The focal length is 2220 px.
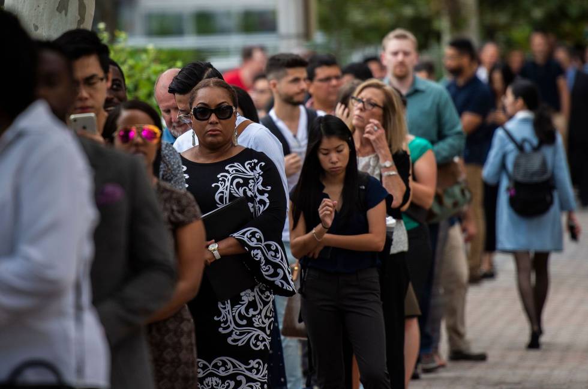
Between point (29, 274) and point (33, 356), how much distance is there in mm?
252

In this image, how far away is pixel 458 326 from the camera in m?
18.1

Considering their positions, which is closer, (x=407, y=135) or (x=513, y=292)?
(x=407, y=135)

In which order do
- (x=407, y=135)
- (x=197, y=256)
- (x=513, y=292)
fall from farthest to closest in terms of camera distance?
(x=513, y=292)
(x=407, y=135)
(x=197, y=256)

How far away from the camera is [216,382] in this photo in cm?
1037

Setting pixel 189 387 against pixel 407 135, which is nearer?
pixel 189 387

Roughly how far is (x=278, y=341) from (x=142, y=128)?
5807 millimetres

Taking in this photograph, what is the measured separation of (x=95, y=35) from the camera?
28.0ft

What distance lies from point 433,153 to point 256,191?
4.49 metres

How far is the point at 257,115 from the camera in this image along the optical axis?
13.7 meters

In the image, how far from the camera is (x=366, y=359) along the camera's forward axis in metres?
11.8

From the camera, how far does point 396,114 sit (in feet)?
44.7

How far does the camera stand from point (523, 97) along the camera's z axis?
19.9 meters

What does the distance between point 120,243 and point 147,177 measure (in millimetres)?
296

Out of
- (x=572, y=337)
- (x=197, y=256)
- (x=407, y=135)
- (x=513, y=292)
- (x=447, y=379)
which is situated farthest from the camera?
(x=513, y=292)

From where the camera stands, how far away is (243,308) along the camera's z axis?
10.5m

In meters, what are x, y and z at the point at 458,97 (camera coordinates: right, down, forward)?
(1.74, -1.02, 23.44)

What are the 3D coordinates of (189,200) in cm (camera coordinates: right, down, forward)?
(-37, 2, 784)

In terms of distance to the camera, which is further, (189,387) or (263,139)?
(263,139)

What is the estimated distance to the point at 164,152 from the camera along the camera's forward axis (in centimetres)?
874

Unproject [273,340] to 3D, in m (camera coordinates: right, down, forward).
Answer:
(-0.12, 0.87, 13.22)

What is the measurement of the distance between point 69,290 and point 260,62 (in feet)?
81.4

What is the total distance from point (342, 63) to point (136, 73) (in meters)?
33.0
